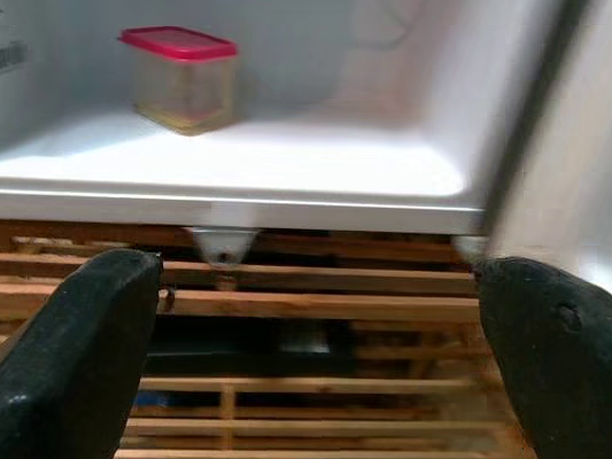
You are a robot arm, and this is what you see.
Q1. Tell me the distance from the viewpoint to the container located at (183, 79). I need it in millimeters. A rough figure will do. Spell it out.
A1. Three hundred fifty-two millimetres.

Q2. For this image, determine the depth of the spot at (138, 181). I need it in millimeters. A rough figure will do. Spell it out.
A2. Three hundred twelve millimetres.

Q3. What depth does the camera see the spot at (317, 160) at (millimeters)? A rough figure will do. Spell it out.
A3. Three hundred sixty-six millimetres.

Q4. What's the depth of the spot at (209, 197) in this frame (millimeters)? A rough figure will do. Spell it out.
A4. Three hundred nineteen millimetres.

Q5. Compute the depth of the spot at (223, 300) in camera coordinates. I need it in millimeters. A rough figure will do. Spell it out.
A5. Two hundred seventy-six millimetres.

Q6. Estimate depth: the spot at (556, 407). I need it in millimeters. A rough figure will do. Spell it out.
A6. Seventy-five millimetres.

